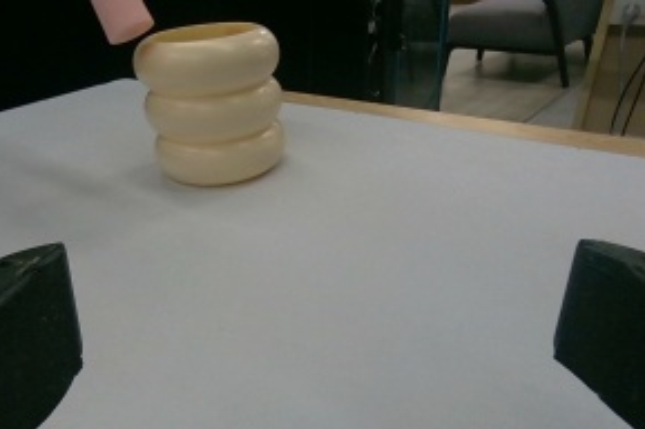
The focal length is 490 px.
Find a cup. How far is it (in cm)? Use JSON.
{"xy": [213, 103], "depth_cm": 32.7}
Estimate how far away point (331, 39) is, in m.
1.471
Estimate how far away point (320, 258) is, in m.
0.270
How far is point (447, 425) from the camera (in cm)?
17.1
